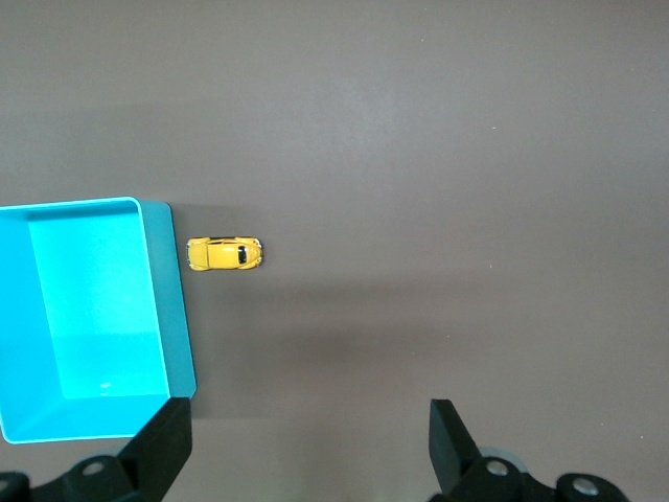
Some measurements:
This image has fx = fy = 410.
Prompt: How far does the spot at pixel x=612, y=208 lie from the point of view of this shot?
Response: 22.4 in

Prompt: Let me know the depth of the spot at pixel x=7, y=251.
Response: 21.8 in

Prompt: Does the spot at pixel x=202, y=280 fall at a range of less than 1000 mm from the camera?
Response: yes

